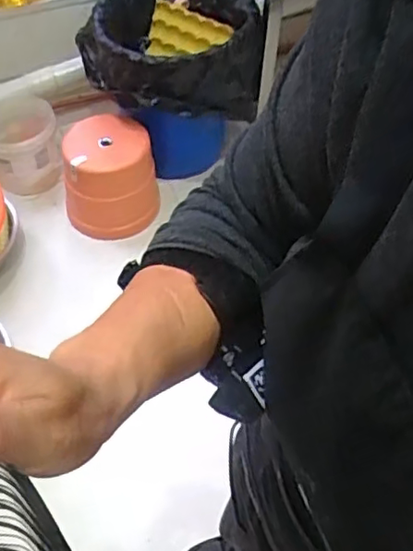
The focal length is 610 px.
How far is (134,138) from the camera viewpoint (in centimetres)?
178.1

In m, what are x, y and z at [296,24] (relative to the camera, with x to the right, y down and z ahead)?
(0.267, -0.767, 2.047)

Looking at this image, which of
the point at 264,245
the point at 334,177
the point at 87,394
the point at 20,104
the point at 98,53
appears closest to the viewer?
the point at 87,394

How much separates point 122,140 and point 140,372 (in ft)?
5.223

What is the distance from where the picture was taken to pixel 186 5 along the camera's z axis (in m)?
1.887

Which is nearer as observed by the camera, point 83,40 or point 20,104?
point 83,40

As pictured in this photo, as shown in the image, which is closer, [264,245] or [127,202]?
[264,245]

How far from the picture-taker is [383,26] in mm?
247

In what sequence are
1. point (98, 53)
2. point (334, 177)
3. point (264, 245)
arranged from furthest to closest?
point (98, 53)
point (264, 245)
point (334, 177)

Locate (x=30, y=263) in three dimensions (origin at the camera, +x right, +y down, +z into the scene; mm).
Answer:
(-539, -36, 1833)

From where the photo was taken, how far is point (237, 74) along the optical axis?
179.2 cm

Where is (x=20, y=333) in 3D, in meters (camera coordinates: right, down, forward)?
(-0.573, 0.176, 1.816)

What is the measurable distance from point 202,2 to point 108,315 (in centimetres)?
174.4

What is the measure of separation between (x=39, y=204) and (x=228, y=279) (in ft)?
6.018

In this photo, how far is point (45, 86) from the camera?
2156 millimetres

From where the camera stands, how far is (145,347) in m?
0.289

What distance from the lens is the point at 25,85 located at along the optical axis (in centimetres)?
210.8

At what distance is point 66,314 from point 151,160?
538 millimetres

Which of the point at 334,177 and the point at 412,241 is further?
the point at 334,177

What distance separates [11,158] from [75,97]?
1.505 ft

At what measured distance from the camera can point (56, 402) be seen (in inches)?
8.44

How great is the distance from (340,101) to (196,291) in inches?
4.80

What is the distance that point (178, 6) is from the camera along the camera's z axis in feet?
6.163
